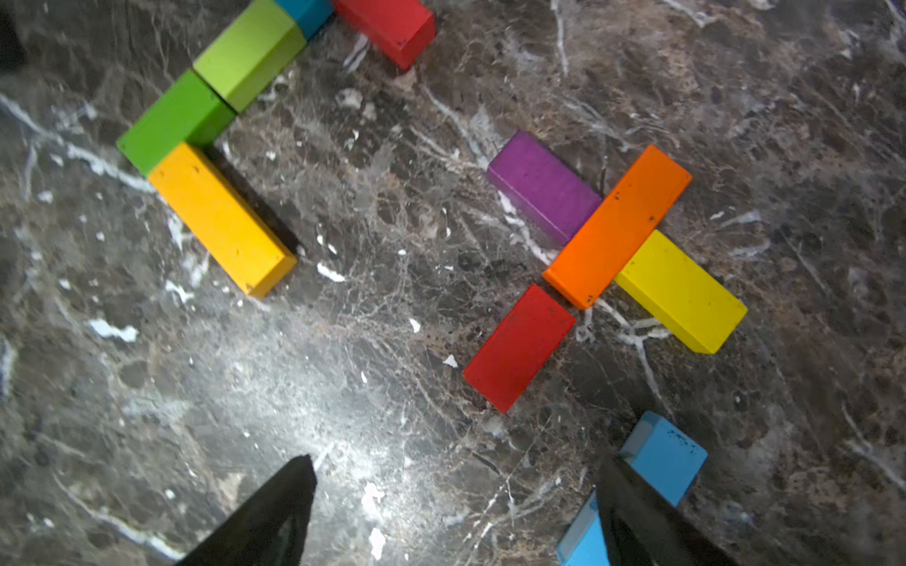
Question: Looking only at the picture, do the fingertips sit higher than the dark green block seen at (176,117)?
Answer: No.

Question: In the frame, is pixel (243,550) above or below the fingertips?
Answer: In the frame, pixel (243,550) is below the fingertips.

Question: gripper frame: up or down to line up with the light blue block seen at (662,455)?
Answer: To aim directly at the light blue block seen at (662,455), the end effector must shift, in its own frame, down.

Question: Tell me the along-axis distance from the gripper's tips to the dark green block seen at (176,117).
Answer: Roughly 14.4 centimetres ahead of the tips.

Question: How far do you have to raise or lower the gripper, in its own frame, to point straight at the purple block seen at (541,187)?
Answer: In the gripper's frame, the vertical correction needed to align with the purple block seen at (541,187) is 5.7 centimetres up.

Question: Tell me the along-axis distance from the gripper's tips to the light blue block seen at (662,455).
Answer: Roughly 4.6 centimetres ahead of the tips.

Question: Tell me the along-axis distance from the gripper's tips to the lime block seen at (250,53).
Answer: Roughly 16.2 centimetres ahead of the tips.

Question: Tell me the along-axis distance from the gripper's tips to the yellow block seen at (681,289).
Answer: Roughly 8.7 centimetres ahead of the tips.

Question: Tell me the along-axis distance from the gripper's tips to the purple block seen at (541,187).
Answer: Roughly 11.7 centimetres ahead of the tips.

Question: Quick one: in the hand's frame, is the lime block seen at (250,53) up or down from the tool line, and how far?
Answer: The gripper's vertical error to the lime block seen at (250,53), expressed in its own frame, is 12.1 centimetres up.

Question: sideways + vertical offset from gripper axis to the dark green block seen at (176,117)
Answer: It's 16.1 centimetres left and 9.0 centimetres up in the gripper's frame.

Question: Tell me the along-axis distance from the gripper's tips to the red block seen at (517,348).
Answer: Roughly 7.4 centimetres ahead of the tips.

